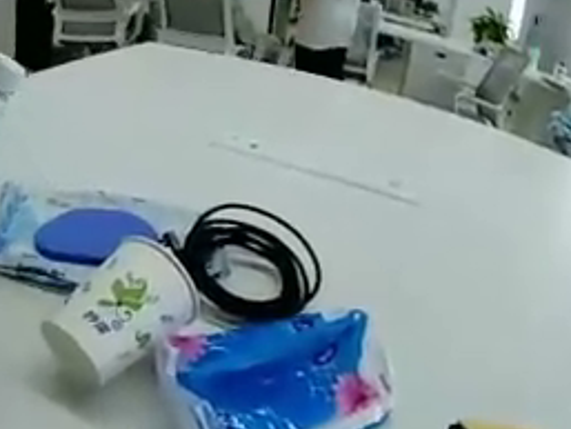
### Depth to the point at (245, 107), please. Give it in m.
About 0.816 m

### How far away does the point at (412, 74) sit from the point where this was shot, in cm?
About 310.0 cm

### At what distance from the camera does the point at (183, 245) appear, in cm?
About 37.6 cm

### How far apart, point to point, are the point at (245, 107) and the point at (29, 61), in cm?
About 344.5 cm

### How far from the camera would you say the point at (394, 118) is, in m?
About 0.947 m

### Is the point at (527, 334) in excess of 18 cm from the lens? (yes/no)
Yes

